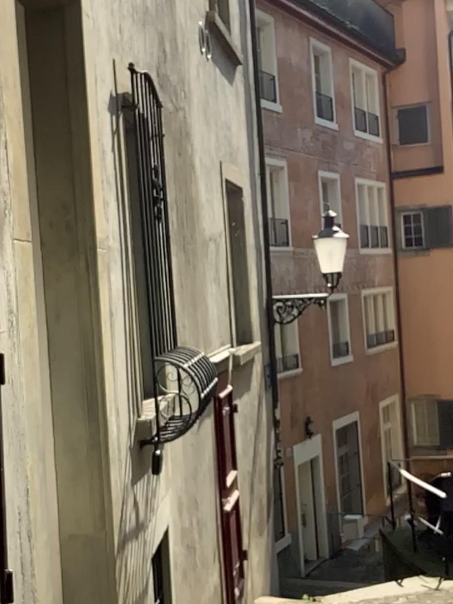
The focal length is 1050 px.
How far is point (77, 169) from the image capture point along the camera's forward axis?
4443 millimetres

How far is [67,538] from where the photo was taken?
4183 millimetres

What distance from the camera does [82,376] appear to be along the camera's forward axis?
431 cm

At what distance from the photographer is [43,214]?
4324mm

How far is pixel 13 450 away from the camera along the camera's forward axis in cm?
274

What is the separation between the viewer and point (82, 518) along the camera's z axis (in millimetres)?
4233

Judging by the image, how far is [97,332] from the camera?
171 inches
